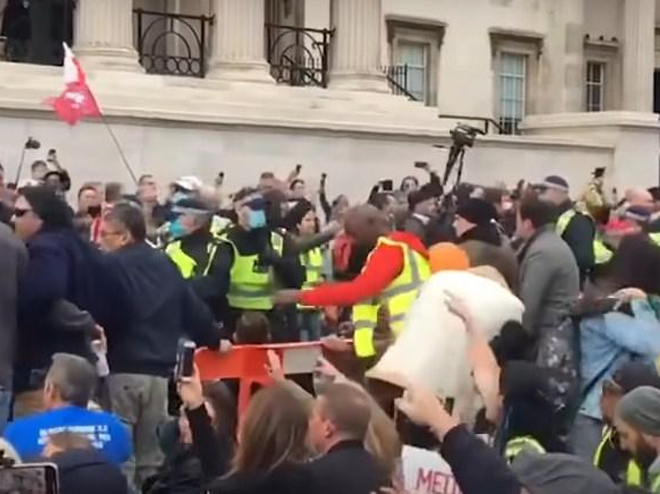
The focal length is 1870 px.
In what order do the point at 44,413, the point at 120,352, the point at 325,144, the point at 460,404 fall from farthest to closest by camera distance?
the point at 325,144
the point at 120,352
the point at 460,404
the point at 44,413

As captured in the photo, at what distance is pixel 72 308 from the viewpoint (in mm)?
10093

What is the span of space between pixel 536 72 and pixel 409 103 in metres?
11.2

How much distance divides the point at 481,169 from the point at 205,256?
16.6 meters

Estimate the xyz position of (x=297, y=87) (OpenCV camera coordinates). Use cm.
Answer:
(-51, -255, 2979)

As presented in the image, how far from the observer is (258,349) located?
1112 cm

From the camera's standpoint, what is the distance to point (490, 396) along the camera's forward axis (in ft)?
24.7

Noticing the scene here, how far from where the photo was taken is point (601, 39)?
41821mm

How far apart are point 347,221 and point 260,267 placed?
7.64ft

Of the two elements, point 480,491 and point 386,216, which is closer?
point 480,491

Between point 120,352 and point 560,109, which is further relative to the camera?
point 560,109

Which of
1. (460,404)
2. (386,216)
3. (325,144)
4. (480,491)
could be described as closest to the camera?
(480,491)

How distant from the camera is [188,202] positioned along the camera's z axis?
13259 mm

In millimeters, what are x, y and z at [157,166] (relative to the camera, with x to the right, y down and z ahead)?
(-2293, -1070, 24939)

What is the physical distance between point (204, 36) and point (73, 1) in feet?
9.21

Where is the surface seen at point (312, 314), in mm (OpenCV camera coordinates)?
(-141, 551, 15265)

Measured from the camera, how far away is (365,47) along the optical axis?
30536 millimetres

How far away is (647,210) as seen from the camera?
15.4 meters

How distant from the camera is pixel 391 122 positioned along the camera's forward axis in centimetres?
2824

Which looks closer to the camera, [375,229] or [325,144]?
[375,229]

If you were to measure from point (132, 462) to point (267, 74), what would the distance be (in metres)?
18.9

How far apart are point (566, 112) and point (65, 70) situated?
809 inches

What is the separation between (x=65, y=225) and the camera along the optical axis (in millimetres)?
10272
